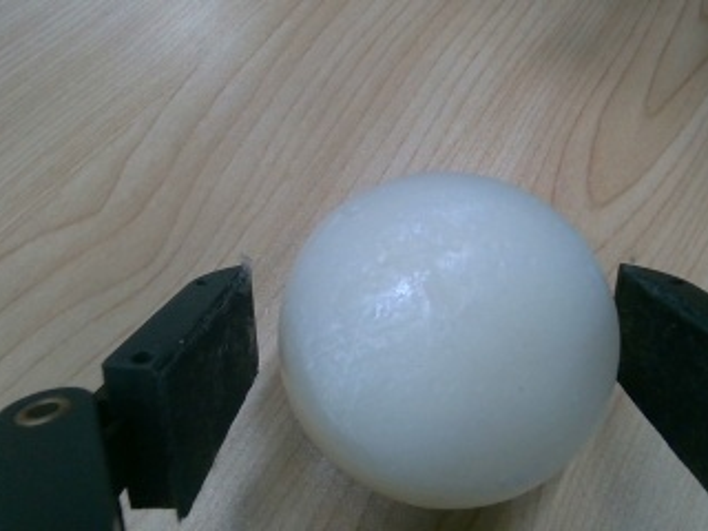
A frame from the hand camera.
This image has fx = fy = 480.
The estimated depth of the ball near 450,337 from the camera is 8 cm.
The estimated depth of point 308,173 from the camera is 14 cm.
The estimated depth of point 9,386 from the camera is 12 cm.
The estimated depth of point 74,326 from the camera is 13 cm.
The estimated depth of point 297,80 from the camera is 16 cm.
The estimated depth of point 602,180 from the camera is 13 cm.
